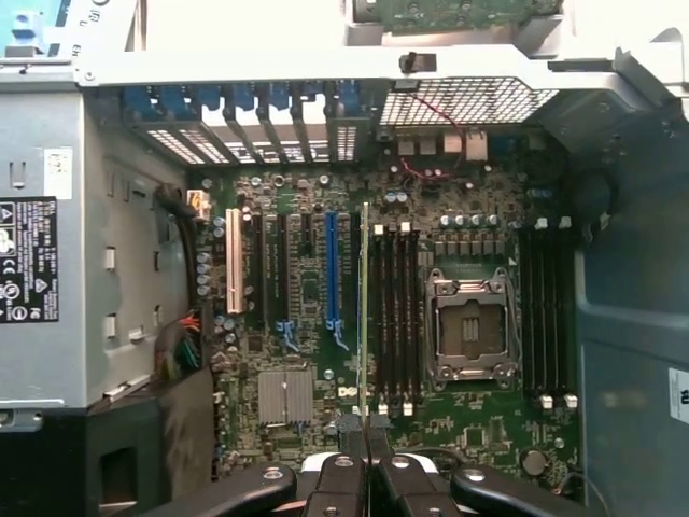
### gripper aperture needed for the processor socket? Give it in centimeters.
Approximately 7.2cm

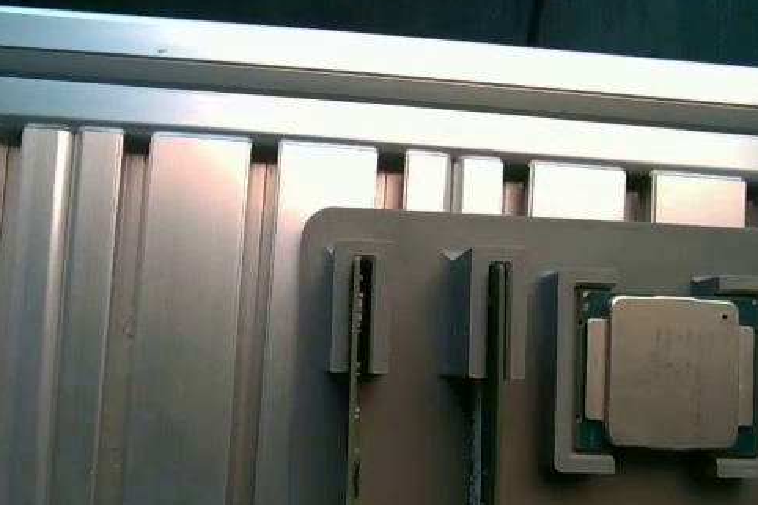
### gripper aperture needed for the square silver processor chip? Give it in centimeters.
Approximately 3.8cm

